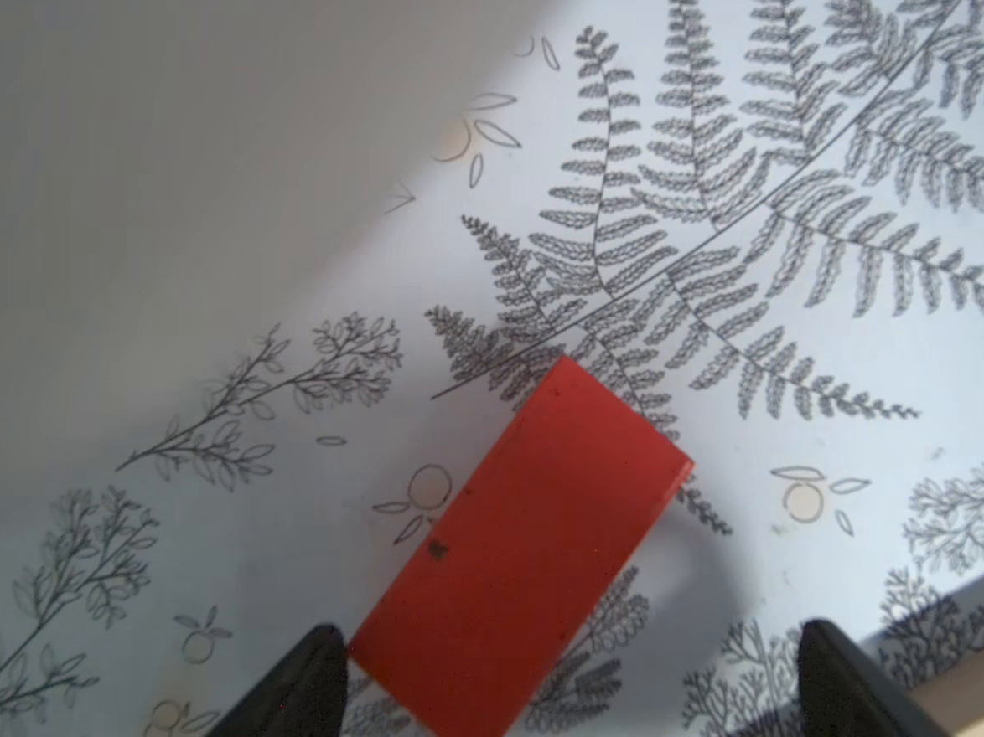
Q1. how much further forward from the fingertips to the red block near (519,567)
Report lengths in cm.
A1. 0.6

